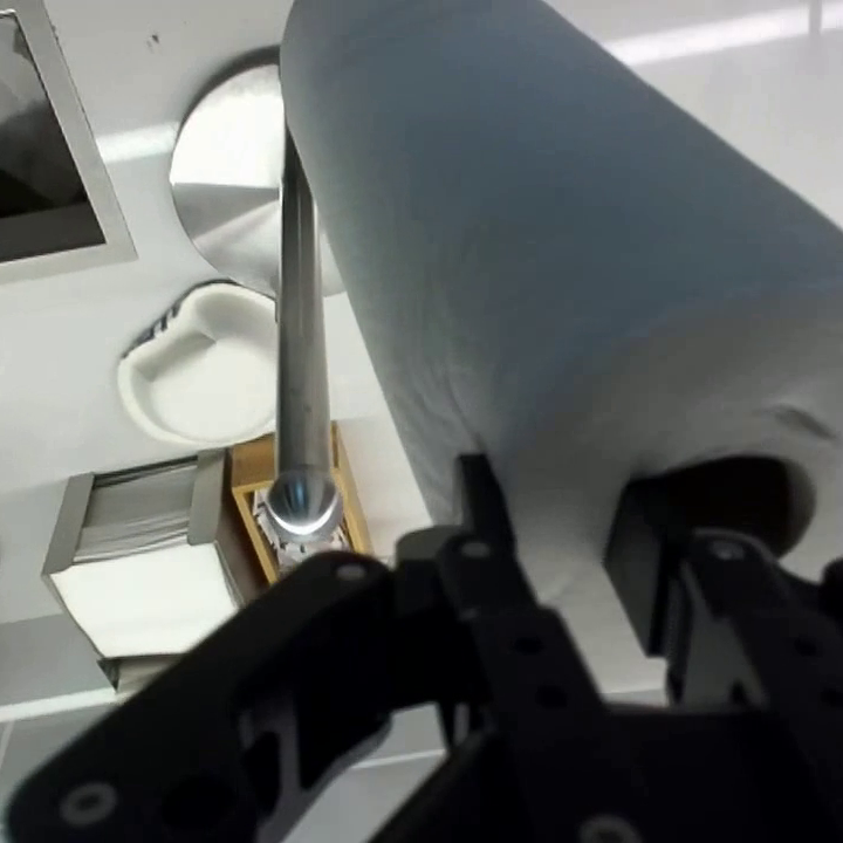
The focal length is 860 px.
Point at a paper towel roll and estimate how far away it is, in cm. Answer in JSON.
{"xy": [634, 323], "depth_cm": 13.4}
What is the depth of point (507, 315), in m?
0.153
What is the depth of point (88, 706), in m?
0.775
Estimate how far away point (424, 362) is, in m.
0.177
